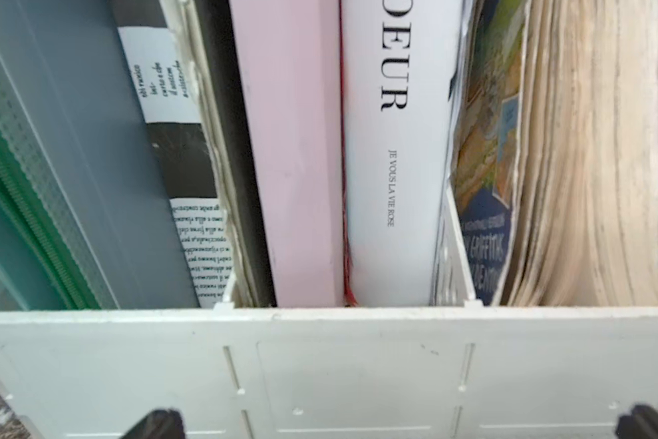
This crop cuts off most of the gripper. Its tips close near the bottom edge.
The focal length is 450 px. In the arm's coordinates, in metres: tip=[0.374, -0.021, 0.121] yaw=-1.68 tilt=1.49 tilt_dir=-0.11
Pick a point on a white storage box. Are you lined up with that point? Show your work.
White storage box: at (454, 382)
Where the gripper would land if lowered straight down: below the image
Offset right in the image ~ 0.022 m
Offset up in the image ~ 0.047 m
Image right, in the arm's axes = (cos(yaw), sin(yaw)) = (cos(-1.68), sin(-1.68)) = (-0.109, -0.994)
Image up, in the arm's axes = (-sin(yaw), cos(yaw)) = (0.994, -0.109)
Move = offset right * image right + offset up * image up = 0.022 * (-0.109, -0.994) + 0.047 * (0.994, -0.109) = (0.044, -0.027) m
New position = tip + move = (0.374, -0.021) + (0.044, -0.027) = (0.418, -0.048) m
Distance to move = sqrt(0.044**2 + (-0.027)**2) = 0.052 m
Lined up (within 0.02 m)? 0.052 >= 0.02, so no
